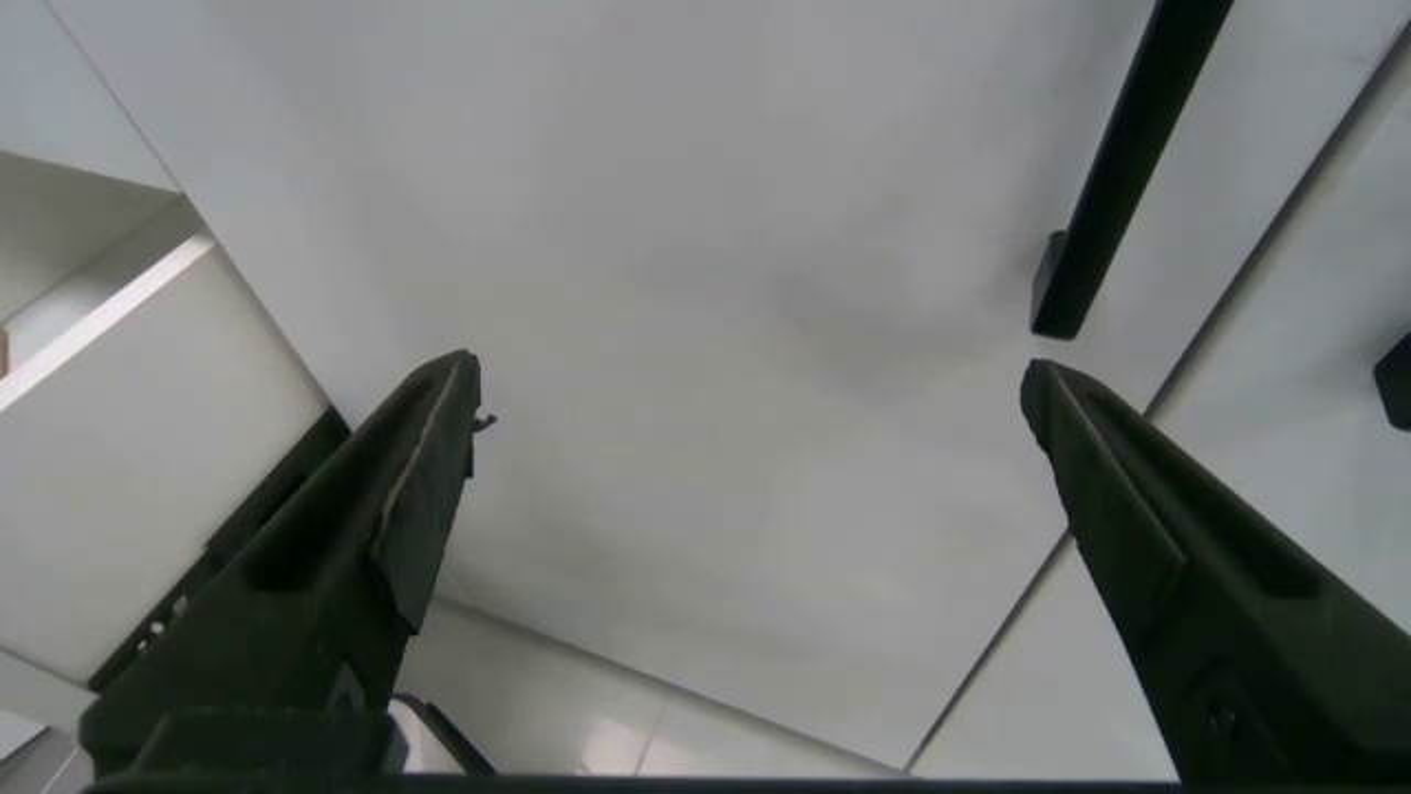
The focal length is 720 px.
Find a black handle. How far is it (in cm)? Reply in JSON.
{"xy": [1118, 168], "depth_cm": 13.8}
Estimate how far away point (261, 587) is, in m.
0.075
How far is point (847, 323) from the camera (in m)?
0.228
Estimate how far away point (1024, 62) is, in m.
0.153
